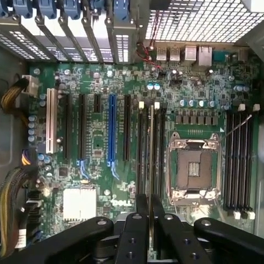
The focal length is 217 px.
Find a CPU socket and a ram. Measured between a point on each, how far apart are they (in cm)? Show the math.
CPU socket: at (194, 164), depth ≈ 30.4 cm
Ram: at (151, 149), depth ≈ 30.1 cm
Difference across the image ≈ 6.4 cm
Depth difference = 30.4 - 30.1 = 0.3 cm
Straight-line distance = sqrt(difference across the image^2 + depth difference^2) = sqrt(6.4^2 + 0.3^2) = 6.4 cm
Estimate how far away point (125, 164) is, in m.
0.303
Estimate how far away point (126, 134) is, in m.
0.293
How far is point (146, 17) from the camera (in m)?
0.201
